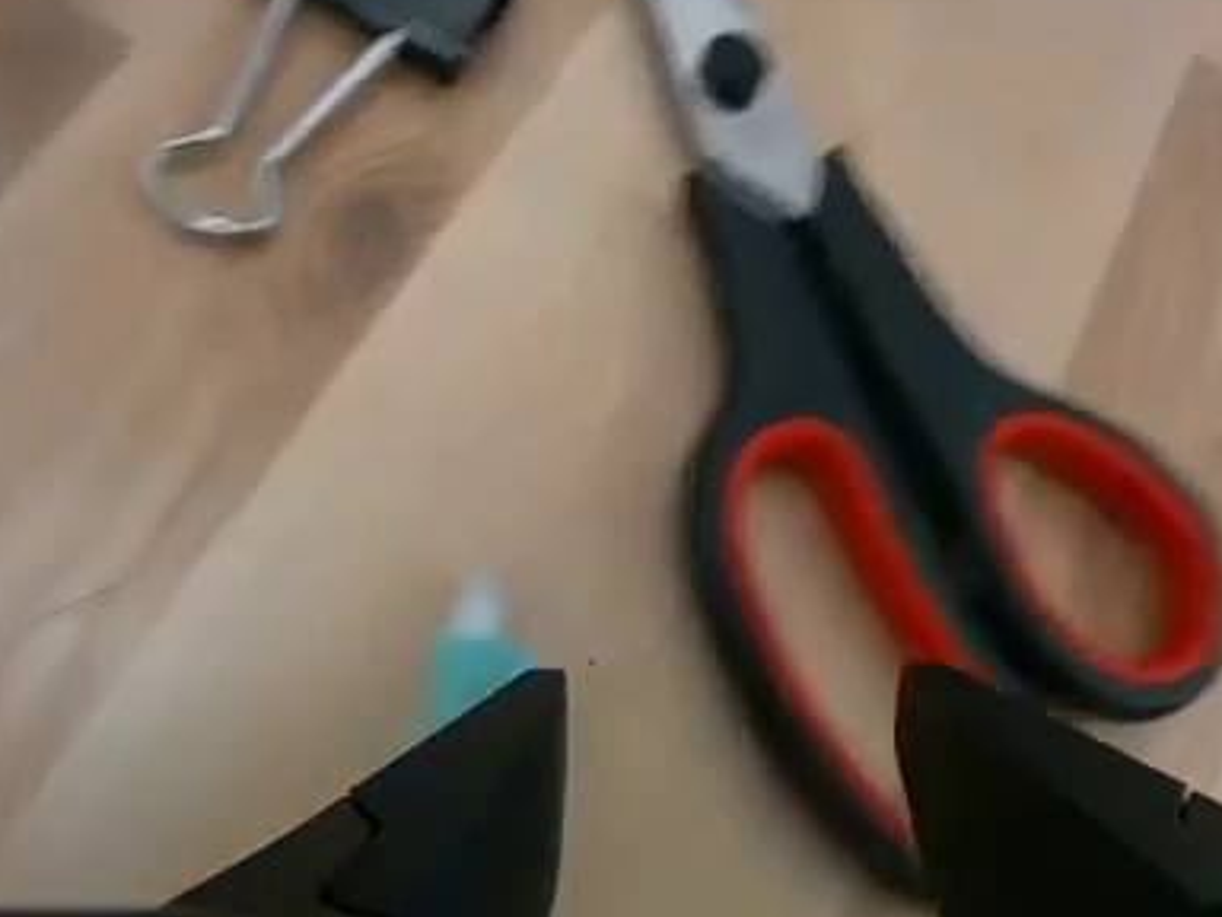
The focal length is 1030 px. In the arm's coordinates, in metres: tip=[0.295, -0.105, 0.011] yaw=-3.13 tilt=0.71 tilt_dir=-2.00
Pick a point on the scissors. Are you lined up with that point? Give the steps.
Scissors: pixel (870, 409)
Going straight down, the gripper lands at: (675, 731)
Error right in the image ≈ 0.024 m
Error up in the image ≈ 0.042 m
Image right, in the arm's axes = (cos(yaw), sin(yaw)) = (cos(-3.13), sin(-3.13)) = (-1.000, -0.012)
Image up, in the arm's axes = (-sin(yaw), cos(yaw)) = (0.012, -1.000)
Move = error right · image right + error up · image up = 0.024 · (-1.000, -0.012) + 0.042 · (0.012, -1.000) = (-0.023, -0.042) m
Target = tip + move = (0.295, -0.105) + (-0.023, -0.042) = (0.272, -0.147) m
Distance to move = √((-0.023)² + (-0.042)²) = 0.048 m
Lined up (within 0.02 m)? 0.048 ≥ 0.02, so no
